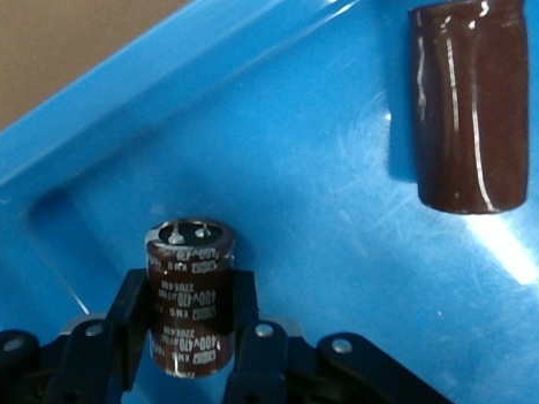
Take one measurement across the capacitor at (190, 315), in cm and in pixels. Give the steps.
True size ≈ 5.2 cm
Endpoints: (190, 219), (190, 378)
Size in pixels = 378 - 219 = 159 px
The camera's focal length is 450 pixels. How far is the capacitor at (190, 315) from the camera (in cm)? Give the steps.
Depth = focal length × true size / size in pixels = 450 × 5.2 / 159 = 14.7 cm
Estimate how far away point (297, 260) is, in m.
0.165
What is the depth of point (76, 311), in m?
0.175
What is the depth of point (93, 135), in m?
0.137
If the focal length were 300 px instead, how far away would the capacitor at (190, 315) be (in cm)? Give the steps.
Depth = focal length × true size / size in pixels = 300 × 5.2 / 159 = 9.8 cm
